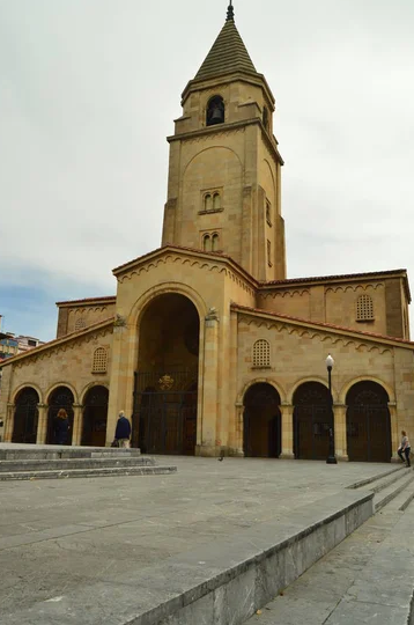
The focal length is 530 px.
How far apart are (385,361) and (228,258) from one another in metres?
9.15

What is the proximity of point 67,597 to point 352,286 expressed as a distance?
29.7 metres

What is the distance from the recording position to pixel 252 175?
1330 inches

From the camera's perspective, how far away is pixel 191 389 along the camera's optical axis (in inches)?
1180

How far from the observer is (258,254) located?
108 feet

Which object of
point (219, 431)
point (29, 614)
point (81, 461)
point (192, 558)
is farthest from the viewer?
point (219, 431)

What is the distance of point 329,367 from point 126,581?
19366 millimetres

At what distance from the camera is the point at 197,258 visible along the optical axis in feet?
90.2

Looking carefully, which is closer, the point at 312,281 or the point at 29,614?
the point at 29,614

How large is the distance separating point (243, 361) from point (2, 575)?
2353 cm

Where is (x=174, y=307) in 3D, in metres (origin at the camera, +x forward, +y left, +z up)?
(31.01, 1.93, 0.31)

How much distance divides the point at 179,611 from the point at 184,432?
1101 inches

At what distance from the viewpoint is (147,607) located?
2.47 meters

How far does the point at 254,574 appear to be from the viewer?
3623 mm

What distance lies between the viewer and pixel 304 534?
4.74 m

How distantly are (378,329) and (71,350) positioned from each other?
17.7m

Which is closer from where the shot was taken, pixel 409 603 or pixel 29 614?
pixel 29 614

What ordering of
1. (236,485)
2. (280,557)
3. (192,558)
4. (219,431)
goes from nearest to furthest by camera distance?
1. (192,558)
2. (280,557)
3. (236,485)
4. (219,431)

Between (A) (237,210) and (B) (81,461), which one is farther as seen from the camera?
(A) (237,210)

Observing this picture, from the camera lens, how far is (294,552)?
446 cm

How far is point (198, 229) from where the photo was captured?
114 ft

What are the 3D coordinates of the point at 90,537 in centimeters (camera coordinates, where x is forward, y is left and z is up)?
(439, 96, -185)

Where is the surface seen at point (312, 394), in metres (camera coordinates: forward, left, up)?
(25.26, -5.07, -3.90)
